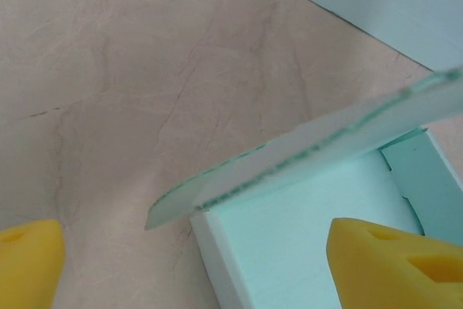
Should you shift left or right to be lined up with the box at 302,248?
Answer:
Right
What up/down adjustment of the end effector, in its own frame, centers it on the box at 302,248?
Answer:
Down: 0.096 metres
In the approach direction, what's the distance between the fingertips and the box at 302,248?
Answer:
0.082 metres
